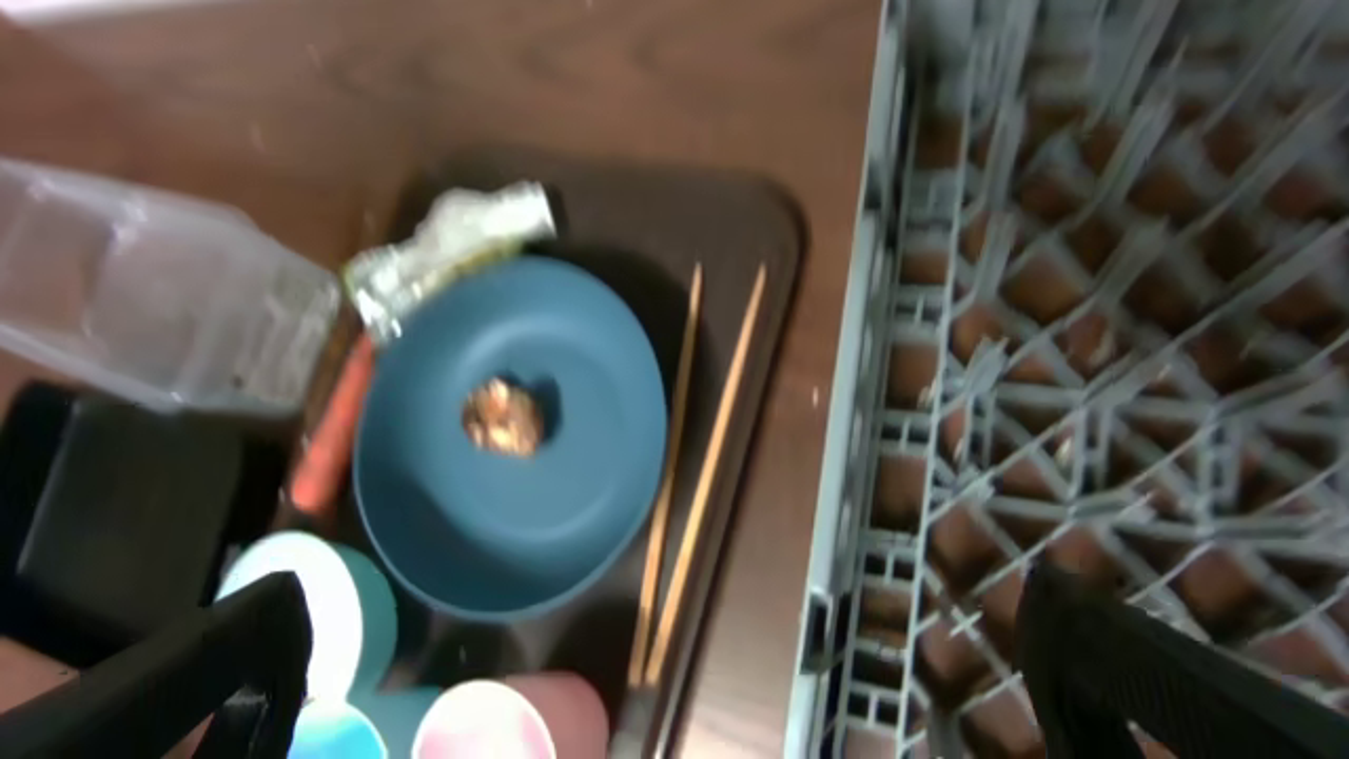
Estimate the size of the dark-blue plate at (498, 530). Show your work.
Actual span: about 20.0 cm
Edges: (401, 580), (622, 304)
Apparent span = sqrt((622 - 401)^2 + (580 - 304)^2) = 354 px
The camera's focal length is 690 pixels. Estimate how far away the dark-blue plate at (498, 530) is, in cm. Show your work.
Depth = focal length * actual span / apparent span = 690 * 20.0 / 354 = 39.0 cm
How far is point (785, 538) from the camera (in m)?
0.371
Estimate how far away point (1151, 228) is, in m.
0.325
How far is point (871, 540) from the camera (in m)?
0.341
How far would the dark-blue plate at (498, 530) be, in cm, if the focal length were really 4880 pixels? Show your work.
Depth = focal length * actual span / apparent span = 4880 * 20.0 / 354 = 275.7 cm
